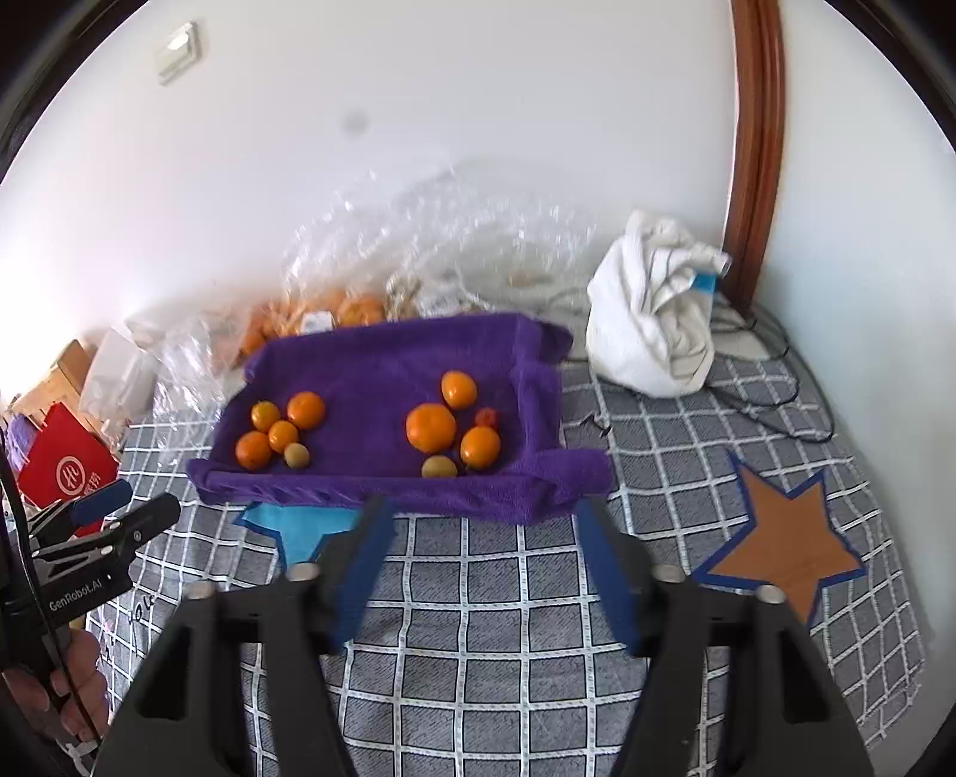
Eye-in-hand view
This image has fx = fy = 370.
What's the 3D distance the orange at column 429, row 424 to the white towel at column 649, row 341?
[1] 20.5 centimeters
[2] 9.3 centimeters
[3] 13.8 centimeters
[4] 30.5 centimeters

1

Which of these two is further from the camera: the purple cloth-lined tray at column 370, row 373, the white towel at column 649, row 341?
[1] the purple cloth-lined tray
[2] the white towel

1

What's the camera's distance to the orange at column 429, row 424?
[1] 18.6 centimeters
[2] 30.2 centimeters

2

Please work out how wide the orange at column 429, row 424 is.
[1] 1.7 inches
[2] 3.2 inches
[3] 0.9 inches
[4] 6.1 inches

1

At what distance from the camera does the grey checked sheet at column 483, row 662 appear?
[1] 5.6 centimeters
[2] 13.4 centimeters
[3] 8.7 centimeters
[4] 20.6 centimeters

4

